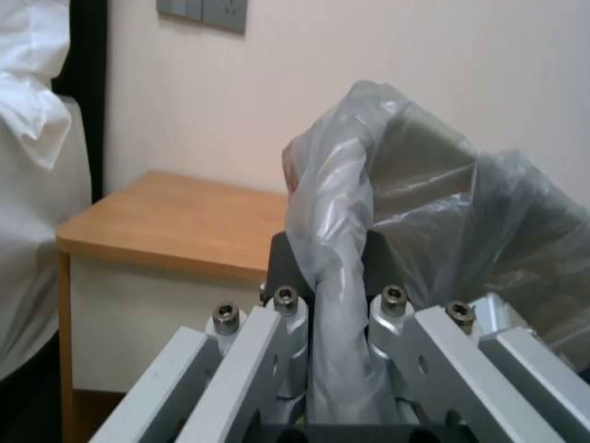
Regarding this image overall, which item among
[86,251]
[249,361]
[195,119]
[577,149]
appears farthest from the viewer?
[577,149]

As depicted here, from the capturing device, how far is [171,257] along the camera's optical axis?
33.9 cm

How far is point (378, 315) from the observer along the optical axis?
0.096 m

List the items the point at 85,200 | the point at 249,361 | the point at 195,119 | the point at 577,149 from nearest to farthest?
the point at 249,361 → the point at 85,200 → the point at 195,119 → the point at 577,149

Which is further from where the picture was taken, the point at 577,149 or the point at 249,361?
the point at 577,149

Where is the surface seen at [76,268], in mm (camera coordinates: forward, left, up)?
(344, 255, -41)

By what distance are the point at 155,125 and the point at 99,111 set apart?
10.3 centimetres

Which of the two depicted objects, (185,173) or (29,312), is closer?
(29,312)

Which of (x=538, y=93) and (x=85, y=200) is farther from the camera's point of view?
(x=538, y=93)

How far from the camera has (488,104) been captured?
0.708 meters

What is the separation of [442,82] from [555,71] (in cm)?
28.4

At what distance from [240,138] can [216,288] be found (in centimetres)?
35.5

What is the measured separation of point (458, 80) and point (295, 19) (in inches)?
15.22

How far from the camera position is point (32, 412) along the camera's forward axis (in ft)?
1.436

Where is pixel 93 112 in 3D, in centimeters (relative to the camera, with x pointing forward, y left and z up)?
(58.4, 39.9, 15.9)

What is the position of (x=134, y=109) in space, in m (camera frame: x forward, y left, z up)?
(0.622, 0.338, 0.174)

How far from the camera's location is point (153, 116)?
63.0cm

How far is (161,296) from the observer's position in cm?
36.4

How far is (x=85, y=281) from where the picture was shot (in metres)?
0.349

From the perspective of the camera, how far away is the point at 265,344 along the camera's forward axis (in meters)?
0.079

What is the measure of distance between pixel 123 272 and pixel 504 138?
2.737 feet

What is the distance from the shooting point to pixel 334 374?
0.093 m

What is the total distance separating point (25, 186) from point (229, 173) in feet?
1.170
